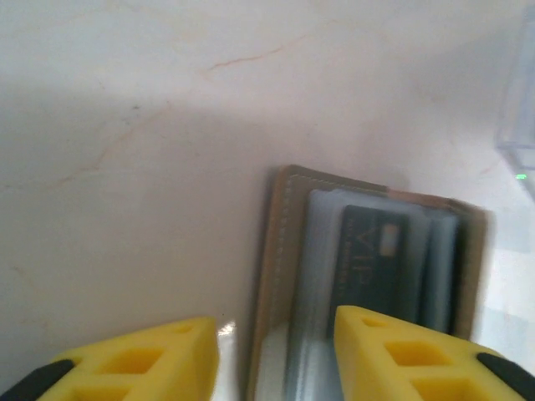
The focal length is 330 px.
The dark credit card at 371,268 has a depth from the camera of 10.3 centimeters.
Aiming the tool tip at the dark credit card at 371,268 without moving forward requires 3.1 centimeters to the right and 0.8 centimeters up.
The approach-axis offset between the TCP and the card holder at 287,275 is 0.8 centimeters.
